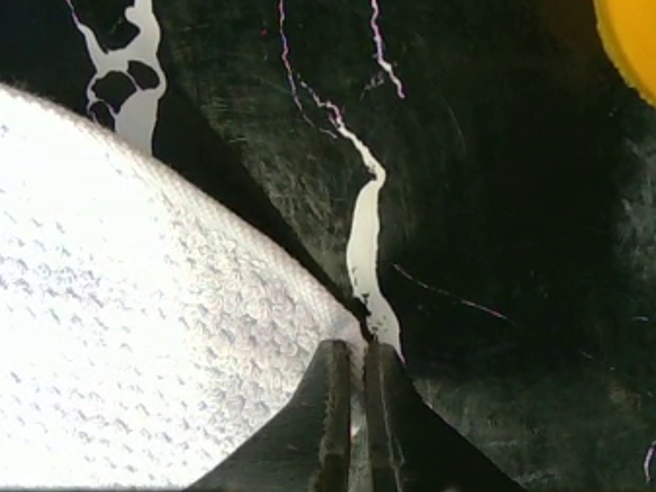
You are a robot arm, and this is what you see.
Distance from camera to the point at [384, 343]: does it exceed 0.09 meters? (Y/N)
Y
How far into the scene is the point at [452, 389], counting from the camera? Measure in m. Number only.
0.151
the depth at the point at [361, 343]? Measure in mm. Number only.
150
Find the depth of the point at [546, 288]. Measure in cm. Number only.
14.1
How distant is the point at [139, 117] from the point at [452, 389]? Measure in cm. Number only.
8.0
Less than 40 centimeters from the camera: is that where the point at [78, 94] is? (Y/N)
Y
